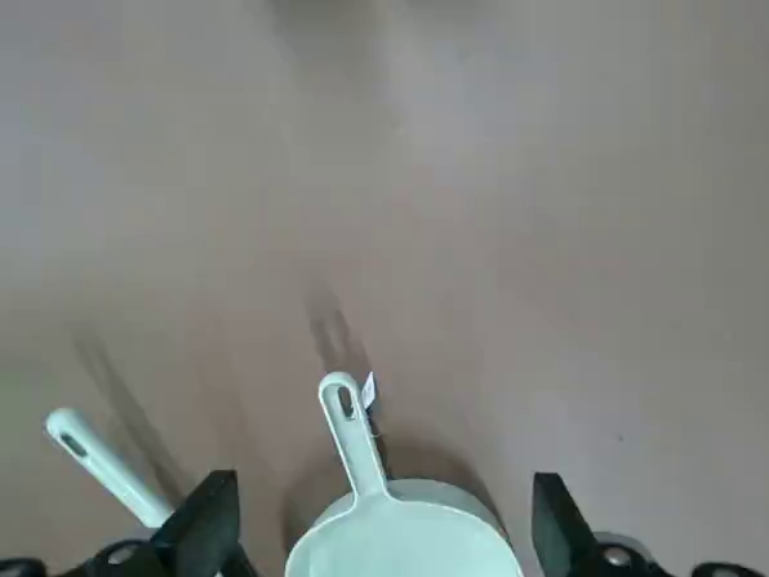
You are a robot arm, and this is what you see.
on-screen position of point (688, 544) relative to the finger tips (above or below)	below
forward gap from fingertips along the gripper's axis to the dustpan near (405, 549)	31.8 centimeters
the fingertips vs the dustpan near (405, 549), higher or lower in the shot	higher
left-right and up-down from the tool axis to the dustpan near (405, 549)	0.7 centimeters to the left, 22.4 centimeters down
